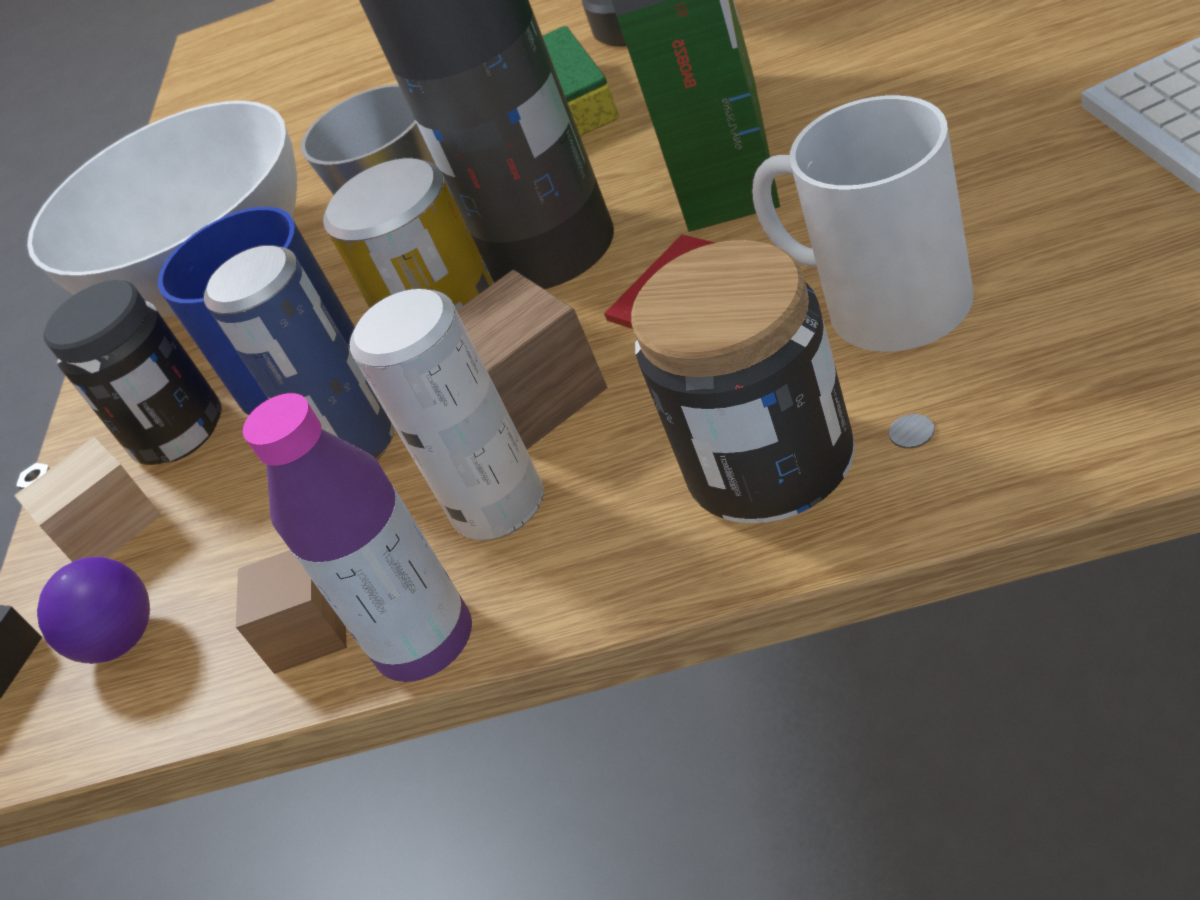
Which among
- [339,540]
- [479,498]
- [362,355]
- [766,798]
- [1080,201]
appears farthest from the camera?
[766,798]

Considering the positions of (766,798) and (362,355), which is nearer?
(362,355)

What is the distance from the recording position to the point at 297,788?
4.911ft

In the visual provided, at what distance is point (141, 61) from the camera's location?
124.42 inches

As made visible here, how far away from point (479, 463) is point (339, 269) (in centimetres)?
33.0

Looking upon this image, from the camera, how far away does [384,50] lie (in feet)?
2.466

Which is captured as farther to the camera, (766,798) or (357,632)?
(766,798)

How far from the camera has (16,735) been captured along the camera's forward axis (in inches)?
27.99

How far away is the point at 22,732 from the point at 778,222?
0.490 metres

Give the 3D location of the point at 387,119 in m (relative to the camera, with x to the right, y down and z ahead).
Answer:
(-0.144, -0.224, 0.910)

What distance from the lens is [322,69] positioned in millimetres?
1176

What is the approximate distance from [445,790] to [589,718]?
172mm

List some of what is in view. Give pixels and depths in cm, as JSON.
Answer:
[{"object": "can", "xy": [405, 234], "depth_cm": 74.5}]

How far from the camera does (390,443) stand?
784mm

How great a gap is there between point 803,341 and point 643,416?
0.526 ft

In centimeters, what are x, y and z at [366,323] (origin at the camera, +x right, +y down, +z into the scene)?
(-11.1, -6.0, 63.4)

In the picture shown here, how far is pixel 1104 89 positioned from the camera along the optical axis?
0.782 metres

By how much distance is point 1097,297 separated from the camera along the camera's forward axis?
0.686m
